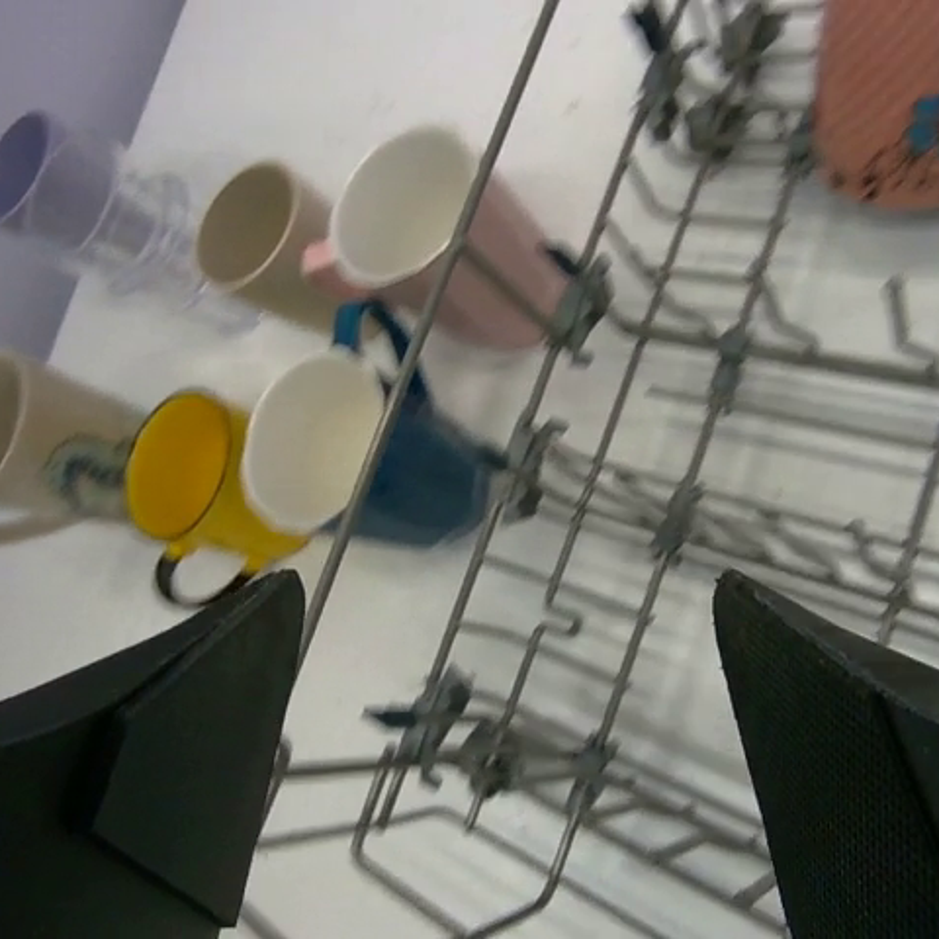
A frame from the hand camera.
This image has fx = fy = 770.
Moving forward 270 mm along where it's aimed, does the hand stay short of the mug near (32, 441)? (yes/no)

No

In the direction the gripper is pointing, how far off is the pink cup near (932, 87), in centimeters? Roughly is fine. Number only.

18

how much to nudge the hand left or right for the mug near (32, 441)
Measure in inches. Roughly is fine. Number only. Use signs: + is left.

10

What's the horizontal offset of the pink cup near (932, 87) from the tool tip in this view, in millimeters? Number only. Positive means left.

-141

